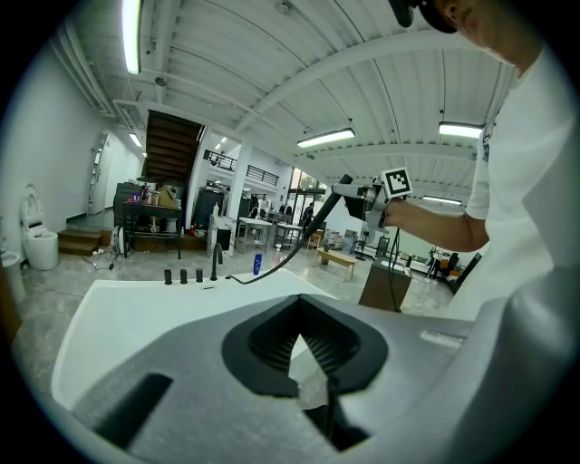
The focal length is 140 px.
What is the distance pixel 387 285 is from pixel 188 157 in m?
5.047

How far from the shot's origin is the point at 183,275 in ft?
2.271

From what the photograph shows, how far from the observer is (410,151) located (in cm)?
188.9

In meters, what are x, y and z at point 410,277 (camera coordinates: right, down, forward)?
(1.239, 0.512, 1.164)

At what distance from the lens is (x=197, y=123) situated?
2.287m

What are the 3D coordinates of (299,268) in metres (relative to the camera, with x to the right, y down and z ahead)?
(0.127, 0.899, 3.100)

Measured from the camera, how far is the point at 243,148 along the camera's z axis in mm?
2824

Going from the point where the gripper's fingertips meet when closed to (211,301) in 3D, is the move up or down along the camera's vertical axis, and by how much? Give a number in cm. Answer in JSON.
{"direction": "down", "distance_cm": 37.0}

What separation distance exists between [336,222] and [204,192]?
475.6 centimetres

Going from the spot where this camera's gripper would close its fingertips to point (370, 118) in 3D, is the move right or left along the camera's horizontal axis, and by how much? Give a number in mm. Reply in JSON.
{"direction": "right", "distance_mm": 1220}

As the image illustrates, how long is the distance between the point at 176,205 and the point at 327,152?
3640 mm

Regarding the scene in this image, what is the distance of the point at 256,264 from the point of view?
109.0cm

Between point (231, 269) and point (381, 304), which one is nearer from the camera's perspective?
point (381, 304)

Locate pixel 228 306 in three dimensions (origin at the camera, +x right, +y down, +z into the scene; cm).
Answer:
(-37.9, 44.8, 69.3)

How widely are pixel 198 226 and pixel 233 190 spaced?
112.9 cm

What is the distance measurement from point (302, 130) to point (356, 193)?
305.0 centimetres

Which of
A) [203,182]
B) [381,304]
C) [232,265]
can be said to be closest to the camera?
[381,304]

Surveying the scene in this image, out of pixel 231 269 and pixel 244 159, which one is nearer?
pixel 231 269

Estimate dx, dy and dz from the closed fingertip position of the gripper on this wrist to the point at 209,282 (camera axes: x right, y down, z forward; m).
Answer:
(-0.584, 0.306, 0.710)

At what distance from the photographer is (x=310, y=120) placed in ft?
7.150

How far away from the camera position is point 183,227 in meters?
2.570

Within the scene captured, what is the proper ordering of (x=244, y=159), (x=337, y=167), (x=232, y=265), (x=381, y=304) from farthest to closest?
(x=337, y=167), (x=244, y=159), (x=232, y=265), (x=381, y=304)

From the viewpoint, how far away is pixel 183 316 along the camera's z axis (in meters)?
0.504

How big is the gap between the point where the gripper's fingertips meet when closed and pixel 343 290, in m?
2.699

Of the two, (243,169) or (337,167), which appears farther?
(337,167)

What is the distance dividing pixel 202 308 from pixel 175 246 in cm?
251.9

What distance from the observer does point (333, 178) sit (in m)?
5.130
